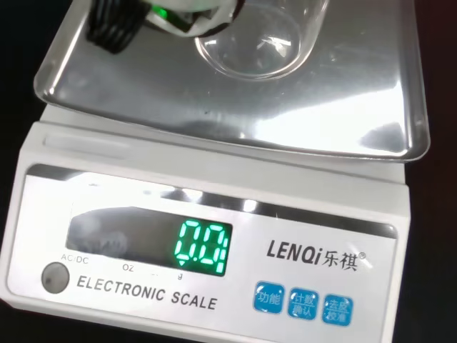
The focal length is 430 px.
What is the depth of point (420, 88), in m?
0.226
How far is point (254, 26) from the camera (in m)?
0.243
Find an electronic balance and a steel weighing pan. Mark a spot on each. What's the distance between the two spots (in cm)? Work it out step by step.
Electronic balance: at (221, 236), depth ≈ 20.8 cm
Steel weighing pan: at (358, 93), depth ≈ 22.5 cm
Gap across the image ≈ 9.9 cm
Depth gap = 22.5 − 20.8 = 1.7 cm
Total distance = √(gap across the image² + depth gap²) = √(9.9² + 1.7²) = 10.0 cm
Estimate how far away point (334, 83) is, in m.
0.228
